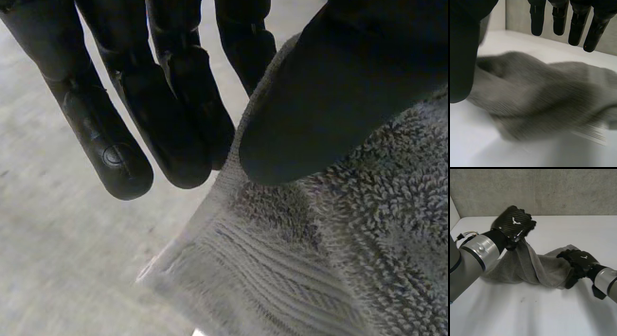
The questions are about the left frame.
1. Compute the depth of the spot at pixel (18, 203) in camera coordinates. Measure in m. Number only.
0.61
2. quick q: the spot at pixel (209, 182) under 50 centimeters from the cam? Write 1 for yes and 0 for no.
0
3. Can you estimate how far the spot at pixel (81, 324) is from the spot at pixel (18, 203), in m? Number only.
0.22
